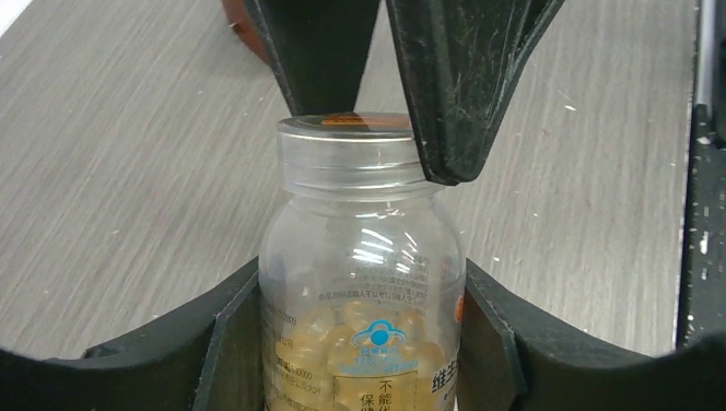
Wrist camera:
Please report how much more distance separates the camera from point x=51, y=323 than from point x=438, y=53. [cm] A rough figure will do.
29 cm.
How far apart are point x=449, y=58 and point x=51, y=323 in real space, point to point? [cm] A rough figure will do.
Just about 41 cm.
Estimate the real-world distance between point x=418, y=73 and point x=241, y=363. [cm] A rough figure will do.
Estimated: 7 cm.
